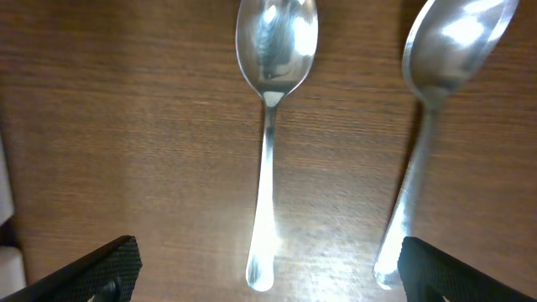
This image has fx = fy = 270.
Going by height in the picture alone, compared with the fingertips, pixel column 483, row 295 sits lower.
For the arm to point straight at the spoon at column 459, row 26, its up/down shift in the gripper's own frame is 7.1 cm up.
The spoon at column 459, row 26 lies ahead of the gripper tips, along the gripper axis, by 6.8 cm.
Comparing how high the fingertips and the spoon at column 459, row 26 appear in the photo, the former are lower.
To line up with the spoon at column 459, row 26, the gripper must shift right.
